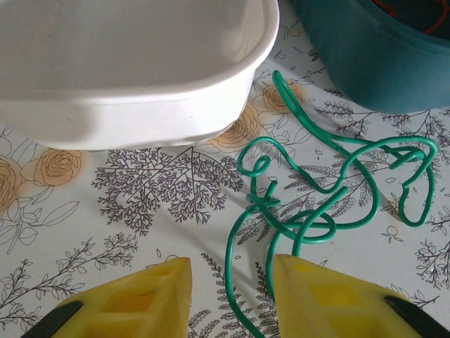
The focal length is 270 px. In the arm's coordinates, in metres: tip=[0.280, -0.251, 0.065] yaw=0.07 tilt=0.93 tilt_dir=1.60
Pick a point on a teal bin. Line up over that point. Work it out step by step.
Teal bin: pixel (389, 67)
Going straight down, the gripper lands at: (228, 282)
Gap right in the image ≈ 0.082 m
Gap up in the image ≈ 0.095 m
Image right, in the arm's axes = (cos(yaw), sin(yaw)) = (cos(0.07), sin(0.07)) = (0.998, 0.070)
Image up, in the arm's axes = (-sin(yaw), cos(yaw)) = (-0.070, 0.998)
Move = gap right * image right + gap up * image up = 0.082 * (0.998, 0.070) + 0.095 * (-0.070, 0.998) = (0.075, 0.101) m
Target = tip + move = (0.280, -0.251) + (0.075, 0.101) = (0.355, -0.150) m
Distance to move = sqrt(0.075^2 + 0.101^2) = 0.126 m
Lined up to begin with (within 0.02 m)? 0.126 >= 0.02, so no
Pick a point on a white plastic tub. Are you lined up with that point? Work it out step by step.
White plastic tub: pixel (100, 74)
Going straight down, the gripper lands at: (228, 282)
Gap right in the image ≈ -0.086 m
Gap up in the image ≈ 0.132 m
Image right, in the arm's axes = (cos(yaw), sin(yaw)) = (cos(0.07), sin(0.07)) = (0.998, 0.070)
Image up, in the arm's axes = (-sin(yaw), cos(yaw)) = (-0.070, 0.998)
Move = gap right * image right + gap up * image up = -0.086 * (0.998, 0.070) + 0.132 * (-0.070, 0.998) = (-0.095, 0.126) m
Target = tip + move = (0.280, -0.251) + (-0.095, 0.126) = (0.185, -0.125) m
Distance to move = sqrt((-0.095)^2 + 0.126^2) = 0.158 m
Lined up (within 0.02 m)? 0.158 >= 0.02, so no
